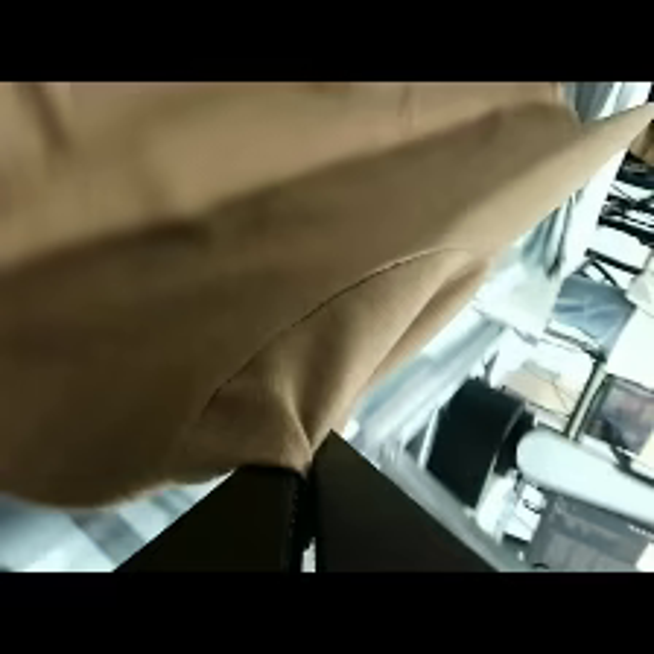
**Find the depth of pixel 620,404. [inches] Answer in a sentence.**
The camera sees pixel 620,404 at a depth of 117.3 inches.

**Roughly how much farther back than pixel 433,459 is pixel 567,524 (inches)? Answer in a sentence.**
Along the optical axis, pixel 567,524 is offset behind pixel 433,459 by 34.8 inches.

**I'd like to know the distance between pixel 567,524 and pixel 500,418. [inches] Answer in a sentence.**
Measured point to point, pixel 567,524 and pixel 500,418 are 42.5 inches apart.

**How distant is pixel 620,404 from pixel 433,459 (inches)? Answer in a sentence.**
distance from pixel 433,459 to pixel 620,404 is roughly 98.1 inches

